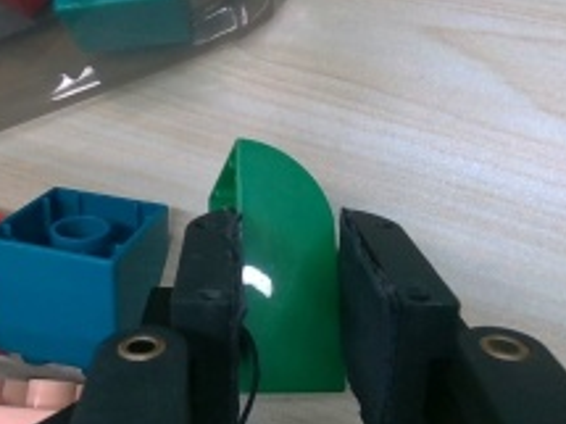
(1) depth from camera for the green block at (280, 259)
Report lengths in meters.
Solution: 0.107 m or so.
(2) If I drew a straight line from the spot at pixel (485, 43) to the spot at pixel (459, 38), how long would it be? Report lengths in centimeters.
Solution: It's about 0.7 cm.
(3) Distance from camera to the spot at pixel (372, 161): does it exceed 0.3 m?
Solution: no
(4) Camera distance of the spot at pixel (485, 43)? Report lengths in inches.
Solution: Depth: 6.3 in.
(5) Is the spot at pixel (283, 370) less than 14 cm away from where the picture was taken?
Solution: yes
